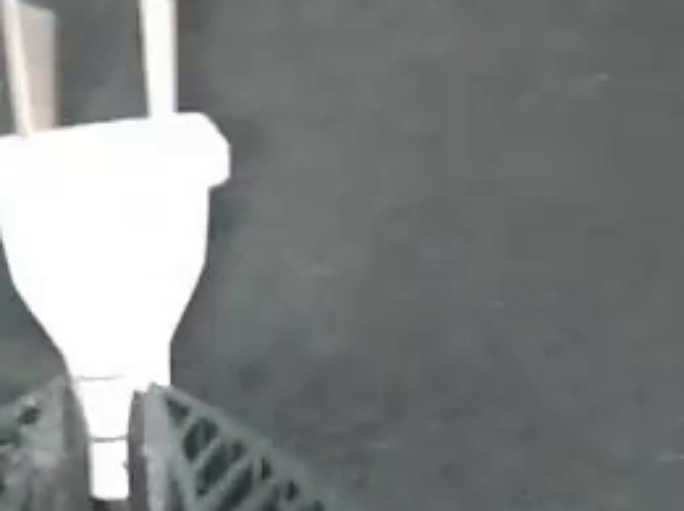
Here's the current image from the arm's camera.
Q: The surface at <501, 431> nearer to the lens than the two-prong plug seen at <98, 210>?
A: No
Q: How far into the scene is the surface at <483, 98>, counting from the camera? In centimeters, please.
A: Approx. 14.1cm
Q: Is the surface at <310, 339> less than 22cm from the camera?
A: Yes
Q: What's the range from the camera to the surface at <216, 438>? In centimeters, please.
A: Approx. 11.5cm
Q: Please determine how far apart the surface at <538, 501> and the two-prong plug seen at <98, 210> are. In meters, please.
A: Approx. 0.070m
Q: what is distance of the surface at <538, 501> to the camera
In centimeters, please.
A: Approx. 15.3cm
